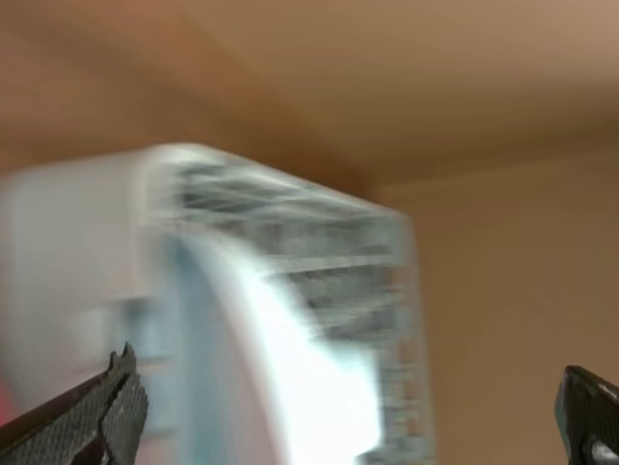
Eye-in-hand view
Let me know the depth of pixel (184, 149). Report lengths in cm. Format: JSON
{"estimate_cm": 22.7}

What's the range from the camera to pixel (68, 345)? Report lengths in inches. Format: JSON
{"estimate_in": 7.9}

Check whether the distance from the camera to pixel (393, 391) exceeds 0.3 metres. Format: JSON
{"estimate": true}

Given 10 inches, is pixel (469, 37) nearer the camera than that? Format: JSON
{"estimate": false}

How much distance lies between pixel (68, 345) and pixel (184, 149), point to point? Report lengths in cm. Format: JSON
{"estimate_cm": 10.5}

